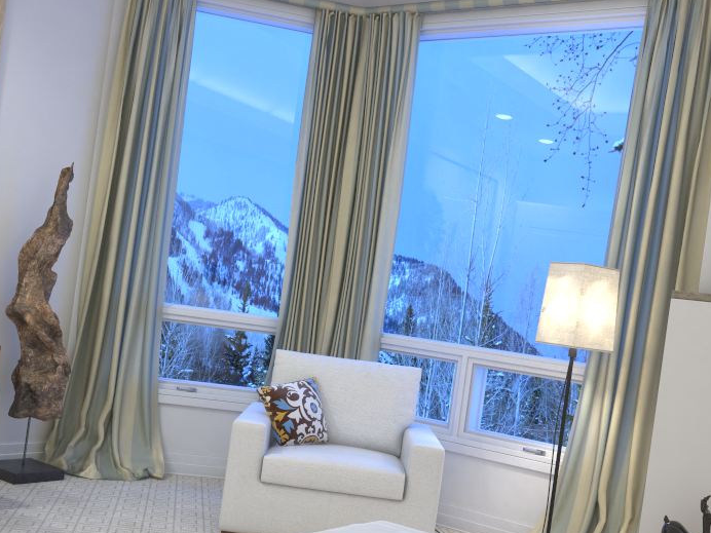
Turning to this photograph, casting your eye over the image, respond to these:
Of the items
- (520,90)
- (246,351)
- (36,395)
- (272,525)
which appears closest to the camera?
(272,525)

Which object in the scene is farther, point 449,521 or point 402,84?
point 402,84

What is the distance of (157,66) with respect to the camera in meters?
4.36

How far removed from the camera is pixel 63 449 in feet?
13.8

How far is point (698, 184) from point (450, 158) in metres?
1.21

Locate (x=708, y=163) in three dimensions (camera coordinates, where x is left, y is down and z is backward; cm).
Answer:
(-137, -40, -355)

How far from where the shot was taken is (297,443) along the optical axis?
3.56m

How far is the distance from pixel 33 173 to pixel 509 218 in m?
2.15

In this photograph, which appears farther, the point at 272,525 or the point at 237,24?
the point at 237,24

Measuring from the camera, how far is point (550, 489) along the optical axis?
3811mm

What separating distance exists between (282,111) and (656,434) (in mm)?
2475

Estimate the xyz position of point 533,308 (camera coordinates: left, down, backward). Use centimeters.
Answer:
(-79, 19, -404)

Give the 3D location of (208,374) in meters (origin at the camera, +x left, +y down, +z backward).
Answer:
(0.73, 0.53, -4.47)

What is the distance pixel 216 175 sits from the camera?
179 inches

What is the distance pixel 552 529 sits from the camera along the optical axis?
370 cm

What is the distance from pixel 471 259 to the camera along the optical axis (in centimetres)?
424

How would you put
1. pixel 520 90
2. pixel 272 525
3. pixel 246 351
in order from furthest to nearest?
1. pixel 246 351
2. pixel 520 90
3. pixel 272 525

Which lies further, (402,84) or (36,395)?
(402,84)

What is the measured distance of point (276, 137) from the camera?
462cm

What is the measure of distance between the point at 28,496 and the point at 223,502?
0.86m

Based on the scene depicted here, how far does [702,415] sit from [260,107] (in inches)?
103

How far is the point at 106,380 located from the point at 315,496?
145cm

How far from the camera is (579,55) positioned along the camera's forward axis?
4053 mm
